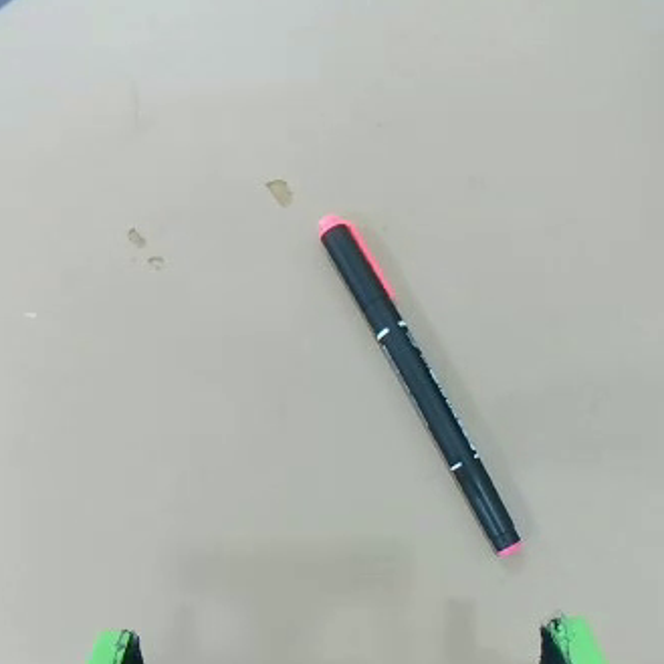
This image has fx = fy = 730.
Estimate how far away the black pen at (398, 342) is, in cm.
26.0
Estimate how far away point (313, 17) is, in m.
0.274
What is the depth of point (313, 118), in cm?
26.8
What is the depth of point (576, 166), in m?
0.251
